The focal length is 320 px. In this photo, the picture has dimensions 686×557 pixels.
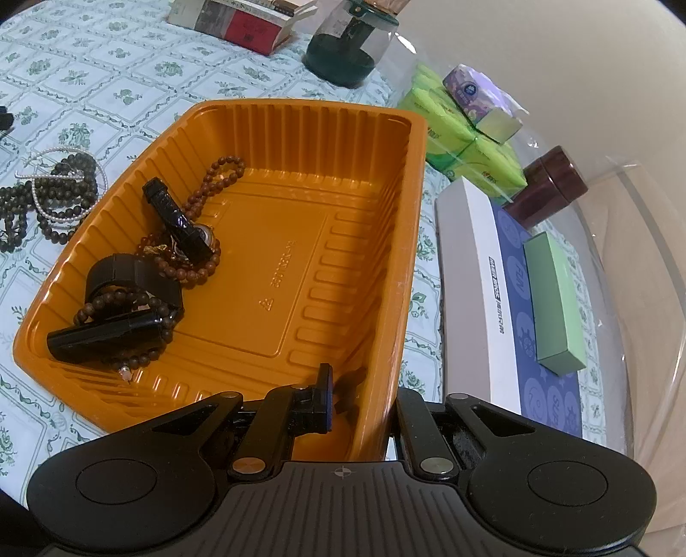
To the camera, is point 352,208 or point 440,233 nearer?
point 352,208

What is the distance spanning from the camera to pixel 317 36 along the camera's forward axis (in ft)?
1.316

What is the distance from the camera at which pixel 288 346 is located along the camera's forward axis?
0.177 metres

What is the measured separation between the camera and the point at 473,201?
371mm

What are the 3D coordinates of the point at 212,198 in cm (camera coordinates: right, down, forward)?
(-10.8, -8.2, 24.4)

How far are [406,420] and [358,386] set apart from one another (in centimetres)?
3.3

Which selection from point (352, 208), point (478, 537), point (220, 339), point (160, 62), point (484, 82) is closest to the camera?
point (478, 537)

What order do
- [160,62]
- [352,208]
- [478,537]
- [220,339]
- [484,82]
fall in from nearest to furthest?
1. [478,537]
2. [220,339]
3. [352,208]
4. [160,62]
5. [484,82]

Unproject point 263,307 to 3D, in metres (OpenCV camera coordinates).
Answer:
(-0.047, 0.006, 0.189)

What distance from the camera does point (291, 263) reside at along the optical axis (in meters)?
0.206

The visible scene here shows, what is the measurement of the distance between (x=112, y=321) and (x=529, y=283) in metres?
0.443

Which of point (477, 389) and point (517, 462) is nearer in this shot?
point (517, 462)

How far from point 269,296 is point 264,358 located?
1.59 inches

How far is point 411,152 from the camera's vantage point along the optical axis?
0.179 metres

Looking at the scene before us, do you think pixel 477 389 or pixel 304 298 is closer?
pixel 304 298

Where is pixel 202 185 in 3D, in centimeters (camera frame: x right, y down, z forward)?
(-11.9, -9.5, 24.3)

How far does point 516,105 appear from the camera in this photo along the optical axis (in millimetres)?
396

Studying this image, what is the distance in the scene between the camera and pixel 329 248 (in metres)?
0.215

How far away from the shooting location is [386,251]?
5.60 inches

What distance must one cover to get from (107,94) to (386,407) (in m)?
0.402

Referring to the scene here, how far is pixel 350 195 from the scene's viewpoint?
245 mm

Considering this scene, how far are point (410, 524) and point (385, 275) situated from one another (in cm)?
10.2

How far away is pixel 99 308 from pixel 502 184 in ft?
1.792
